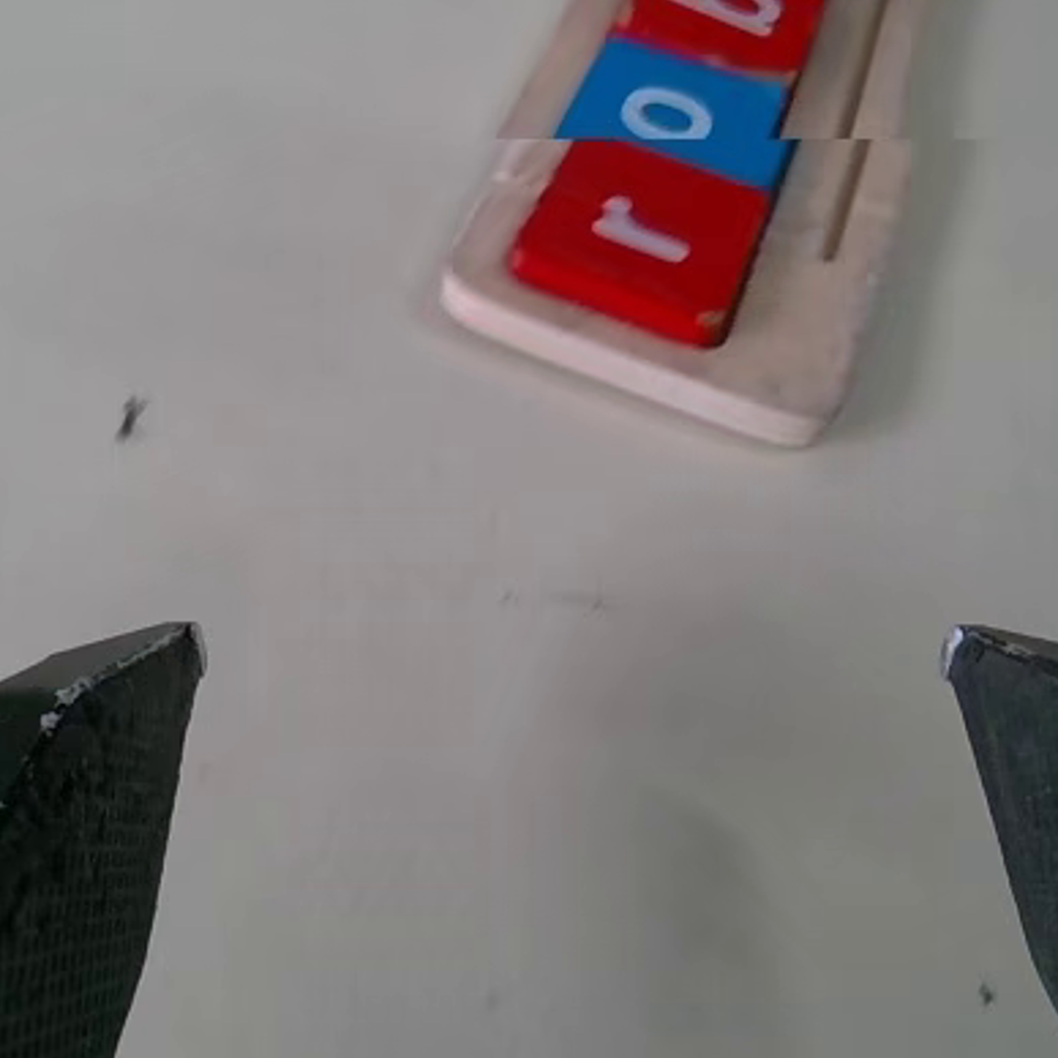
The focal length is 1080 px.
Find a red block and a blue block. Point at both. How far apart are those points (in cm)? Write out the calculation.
Red block: at (633, 235), depth ≈ 15.6 cm
Blue block: at (666, 102), depth ≈ 17.3 cm
Difference in the image plane ≈ 2.8 cm
Depth difference = 17.3 - 15.6 = 1.7 cm
Distance = sqrt(difference in the image plane^2 + depth difference^2) = sqrt(2.8^2 + 1.7^2) = 3.3 cm
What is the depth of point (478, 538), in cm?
14.1
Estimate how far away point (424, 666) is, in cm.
13.1
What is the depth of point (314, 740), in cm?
12.4
